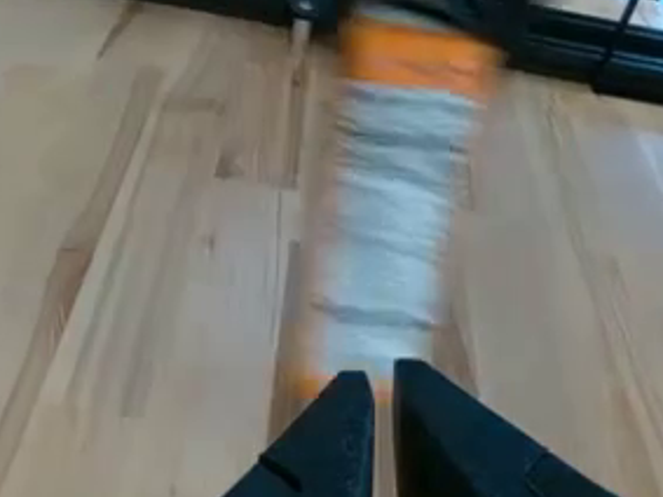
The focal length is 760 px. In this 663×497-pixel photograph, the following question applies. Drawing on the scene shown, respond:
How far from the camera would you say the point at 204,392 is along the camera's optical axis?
30.2cm

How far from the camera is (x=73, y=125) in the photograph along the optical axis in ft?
1.35

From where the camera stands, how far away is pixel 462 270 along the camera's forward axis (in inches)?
15.13

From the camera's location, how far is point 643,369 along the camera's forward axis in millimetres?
357

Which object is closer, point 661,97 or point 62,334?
point 62,334

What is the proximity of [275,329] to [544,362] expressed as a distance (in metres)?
0.12

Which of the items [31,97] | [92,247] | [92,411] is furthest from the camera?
[31,97]

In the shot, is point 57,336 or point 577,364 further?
point 577,364

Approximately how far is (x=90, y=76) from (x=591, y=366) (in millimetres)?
323

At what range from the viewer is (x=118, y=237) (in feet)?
1.17

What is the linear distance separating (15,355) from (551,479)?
0.27 meters

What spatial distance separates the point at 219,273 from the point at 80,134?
12.4 centimetres

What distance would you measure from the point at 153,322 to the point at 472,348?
0.14 metres

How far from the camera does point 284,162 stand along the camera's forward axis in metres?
0.42

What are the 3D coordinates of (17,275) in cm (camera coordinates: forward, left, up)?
(32.7, 13.7, -1.2)

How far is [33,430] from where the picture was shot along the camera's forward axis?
10.85 inches

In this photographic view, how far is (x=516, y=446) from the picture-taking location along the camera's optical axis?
0.08 meters

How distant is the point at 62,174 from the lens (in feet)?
1.25

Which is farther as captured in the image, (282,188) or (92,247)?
(282,188)

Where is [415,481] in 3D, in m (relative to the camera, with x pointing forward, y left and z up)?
(0.086, -0.010, -0.026)

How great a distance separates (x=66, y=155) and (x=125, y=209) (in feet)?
0.17

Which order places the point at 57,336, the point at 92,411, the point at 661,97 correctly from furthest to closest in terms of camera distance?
the point at 661,97 > the point at 57,336 > the point at 92,411

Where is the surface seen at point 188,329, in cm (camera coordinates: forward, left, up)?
(32.4, 6.1, -3.5)
